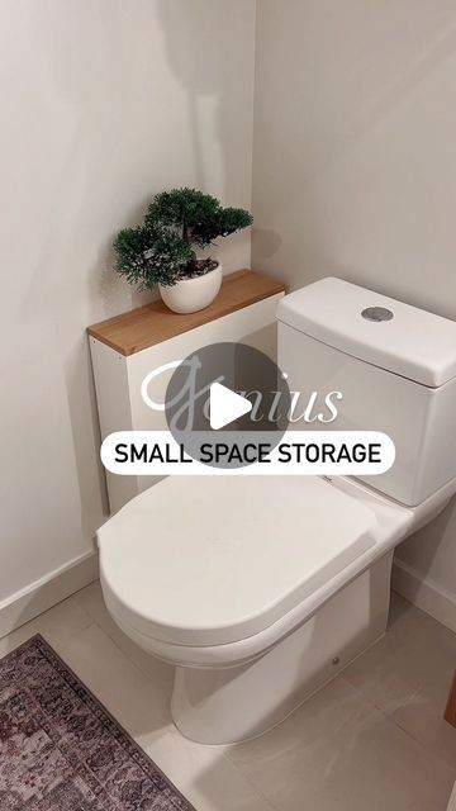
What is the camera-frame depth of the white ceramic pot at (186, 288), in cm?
152.9
